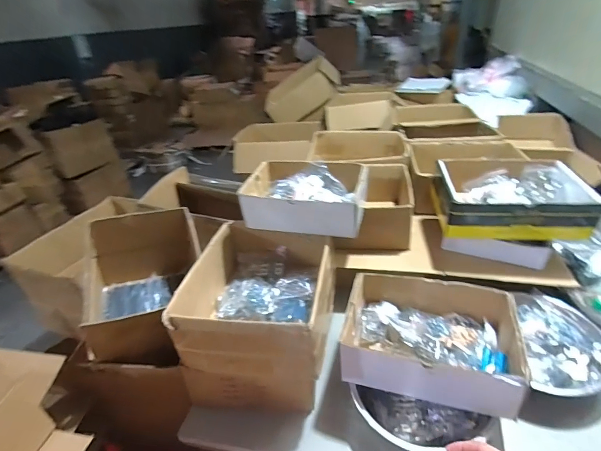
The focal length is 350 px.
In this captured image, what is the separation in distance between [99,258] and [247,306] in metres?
0.476

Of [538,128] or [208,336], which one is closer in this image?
[208,336]

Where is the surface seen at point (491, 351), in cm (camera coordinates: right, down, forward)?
(33.4, 22.2, 60.5)

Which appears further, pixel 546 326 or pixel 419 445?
pixel 546 326

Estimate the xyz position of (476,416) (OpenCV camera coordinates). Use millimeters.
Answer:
(291, 317, 573)

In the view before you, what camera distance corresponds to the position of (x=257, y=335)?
0.544 metres

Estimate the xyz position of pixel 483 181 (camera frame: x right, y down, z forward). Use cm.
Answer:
(47.1, -11.3, 88.9)

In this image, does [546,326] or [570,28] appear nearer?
[546,326]

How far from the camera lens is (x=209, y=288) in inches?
29.03

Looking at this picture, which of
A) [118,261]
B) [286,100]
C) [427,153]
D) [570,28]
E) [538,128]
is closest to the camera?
[118,261]

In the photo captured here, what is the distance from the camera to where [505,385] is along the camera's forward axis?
517mm

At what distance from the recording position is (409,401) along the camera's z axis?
618mm

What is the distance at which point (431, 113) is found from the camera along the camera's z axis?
1672mm

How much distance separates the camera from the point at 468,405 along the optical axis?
0.563 metres

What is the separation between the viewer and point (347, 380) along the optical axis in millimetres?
620

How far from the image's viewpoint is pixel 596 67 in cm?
165.5

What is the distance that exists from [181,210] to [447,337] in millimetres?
723

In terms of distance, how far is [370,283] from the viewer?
731mm

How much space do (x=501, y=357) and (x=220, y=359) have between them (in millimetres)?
486

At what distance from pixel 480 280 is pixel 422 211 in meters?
0.243

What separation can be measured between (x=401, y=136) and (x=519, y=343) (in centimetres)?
79.9

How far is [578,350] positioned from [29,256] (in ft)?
5.166

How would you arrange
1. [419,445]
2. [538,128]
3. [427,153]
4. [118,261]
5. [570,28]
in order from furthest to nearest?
[570,28], [538,128], [427,153], [118,261], [419,445]
